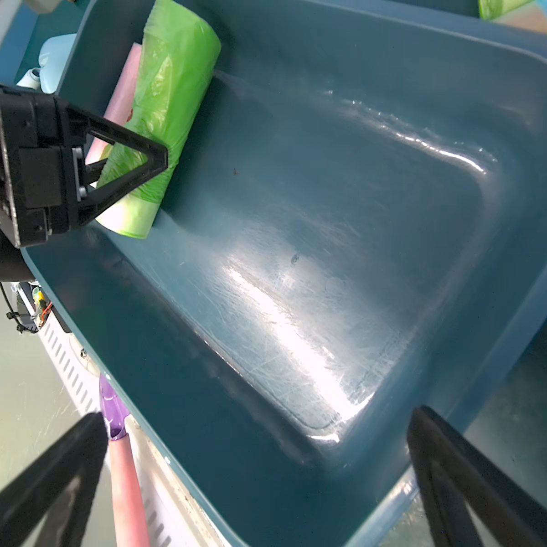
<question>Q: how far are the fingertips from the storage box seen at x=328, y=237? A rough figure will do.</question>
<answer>~0.15 meters</answer>
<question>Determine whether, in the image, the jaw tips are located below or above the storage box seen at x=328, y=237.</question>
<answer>below</answer>
